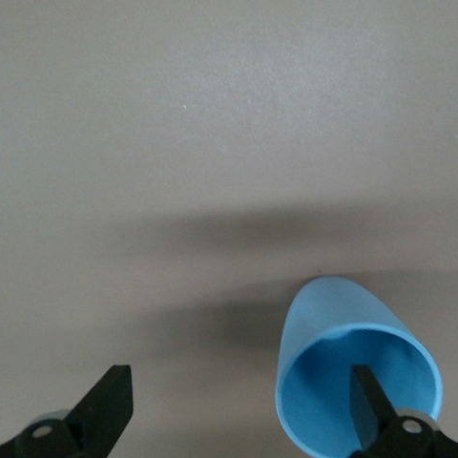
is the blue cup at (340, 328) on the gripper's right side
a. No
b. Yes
b

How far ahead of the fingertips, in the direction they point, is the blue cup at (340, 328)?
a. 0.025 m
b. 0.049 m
a

